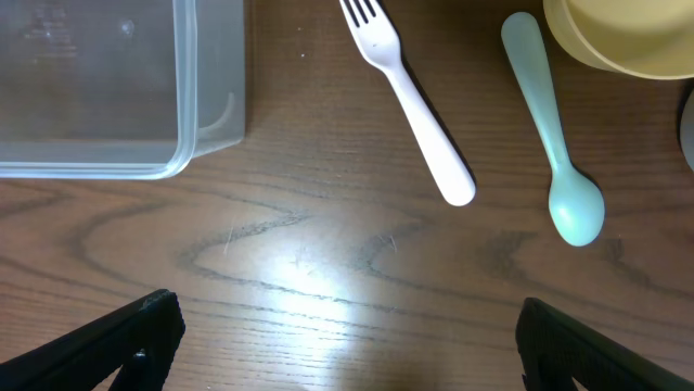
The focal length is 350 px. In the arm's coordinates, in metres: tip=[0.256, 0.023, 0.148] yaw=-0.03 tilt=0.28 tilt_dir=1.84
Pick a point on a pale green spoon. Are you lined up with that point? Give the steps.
Pale green spoon: at (577, 202)
Going straight down, the gripper lands at: (363, 206)
Error right in the picture ≈ 0.142 m
Error up in the picture ≈ 0.008 m
Picture right, in the arm's axes = (cos(yaw), sin(yaw)) = (cos(-0.03), sin(-0.03)) = (1.000, -0.030)
Picture up, in the arm's axes = (-sin(yaw), cos(yaw)) = (0.030, 1.000)
Move = error right · picture right + error up · picture up = 0.142 · (1.000, -0.030) + 0.008 · (0.030, 1.000) = (0.142, 0.004) m
New position = tip + move = (0.256, 0.023) + (0.142, 0.004) = (0.398, 0.027) m
Length of the move = √(0.142² + 0.004²) = 0.142 m
Lined up (within 0.02 m)? 0.142 ≥ 0.02, so no
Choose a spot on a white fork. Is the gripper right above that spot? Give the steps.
White fork: at (372, 28)
Going straight down, the gripper lands at: (363, 206)
Error right in the picture ≈ 0.004 m
Error up in the picture ≈ 0.119 m
Picture right, in the arm's axes = (cos(yaw), sin(yaw)) = (cos(-0.03), sin(-0.03)) = (1.000, -0.030)
Picture up, in the arm's axes = (-sin(yaw), cos(yaw)) = (0.030, 1.000)
Move = error right · picture right + error up · picture up = 0.004 · (1.000, -0.030) + 0.119 · (0.030, 1.000) = (0.008, 0.119) m
New position = tip + move = (0.256, 0.023) + (0.008, 0.119) = (0.264, 0.142) m
Length of the move = √(0.008² + 0.119²) = 0.119 m
Lined up (within 0.02 m)? 0.119 ≥ 0.02, so no
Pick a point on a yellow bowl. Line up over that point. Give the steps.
Yellow bowl: at (627, 37)
Going straight down, the gripper lands at: (363, 206)
Error right in the picture ≈ 0.161 m
Error up in the picture ≈ 0.111 m
Picture right, in the arm's axes = (cos(yaw), sin(yaw)) = (cos(-0.03), sin(-0.03)) = (1.000, -0.030)
Picture up, in the arm's axes = (-sin(yaw), cos(yaw)) = (0.030, 1.000)
Move = error right · picture right + error up · picture up = 0.161 · (1.000, -0.030) + 0.111 · (0.030, 1.000) = (0.164, 0.106) m
New position = tip + move = (0.256, 0.023) + (0.164, 0.106) = (0.420, 0.129) m
Length of the move = √(0.164² + 0.106²) = 0.195 m
Lined up before moving (within 0.02 m)? 0.195 ≥ 0.02, so no
